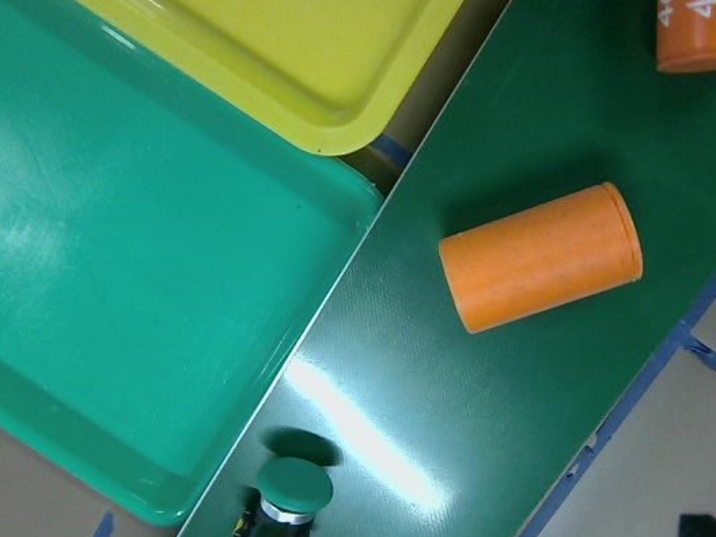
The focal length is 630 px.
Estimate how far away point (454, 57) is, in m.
0.352
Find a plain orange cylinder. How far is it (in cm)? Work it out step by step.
Position in the image: (548, 256)
Opposite edges: (449, 288), (634, 226)
Size in the image = sqrt((634 - 449)**2 + (288 - 226)**2) = 195 px
Real size ~ 7.9 cm
Depth = focal length * real size / size in the image = 630 * 7.9 / 195 = 25.5 cm
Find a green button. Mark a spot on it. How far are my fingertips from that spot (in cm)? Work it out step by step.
Where the fingertips would meet: at (481, 532), depth ~ 16.0 cm
Green button: at (294, 484), depth ~ 32.1 cm
Forward = object depth - fingertip depth = 32.1 - 16.0 = 16.1 cm
Right of the fingertips ~ -8.3 cm
Down from the fingertips ~ 3.4 cm
Total distance = sqrt(forward**2 + right**2 + down**2) = sqrt(16.1**2 + (-8.3)**2 + 3.4**2) = 18.4 cm
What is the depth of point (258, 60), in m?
0.353
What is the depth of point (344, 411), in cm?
32.4
